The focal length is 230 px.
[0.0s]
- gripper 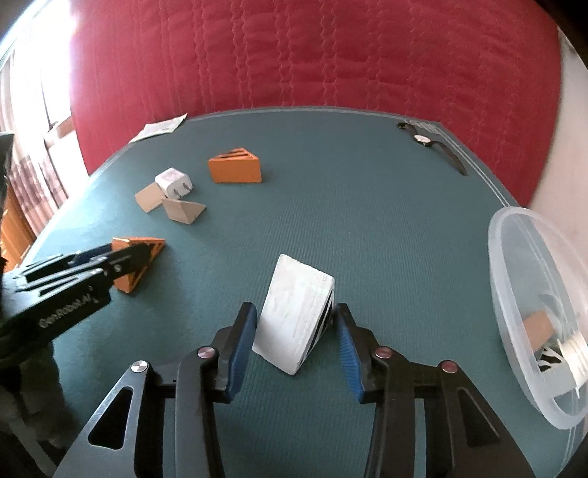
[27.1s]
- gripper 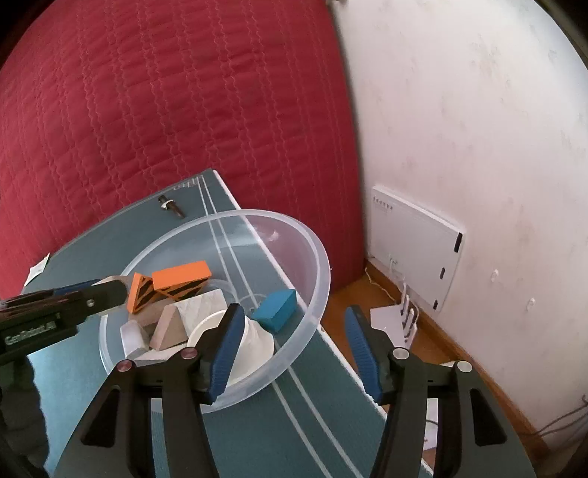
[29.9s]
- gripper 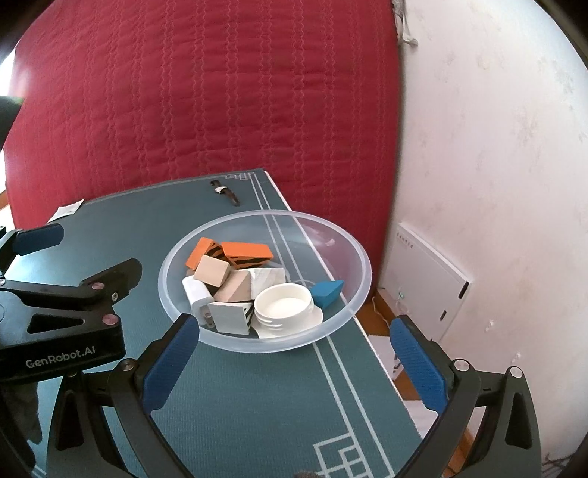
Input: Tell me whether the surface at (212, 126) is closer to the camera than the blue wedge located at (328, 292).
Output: No.
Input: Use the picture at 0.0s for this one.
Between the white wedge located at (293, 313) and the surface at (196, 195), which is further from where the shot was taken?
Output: The surface at (196, 195).
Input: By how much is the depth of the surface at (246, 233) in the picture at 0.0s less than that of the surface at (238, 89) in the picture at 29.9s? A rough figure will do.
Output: 372 millimeters.
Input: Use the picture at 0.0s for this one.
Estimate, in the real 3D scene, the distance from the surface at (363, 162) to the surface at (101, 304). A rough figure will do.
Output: 291 millimeters.
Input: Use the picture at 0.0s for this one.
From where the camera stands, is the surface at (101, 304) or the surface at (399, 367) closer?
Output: The surface at (399, 367).
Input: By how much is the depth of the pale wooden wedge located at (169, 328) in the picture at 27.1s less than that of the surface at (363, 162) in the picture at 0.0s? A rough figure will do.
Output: 125 millimeters.
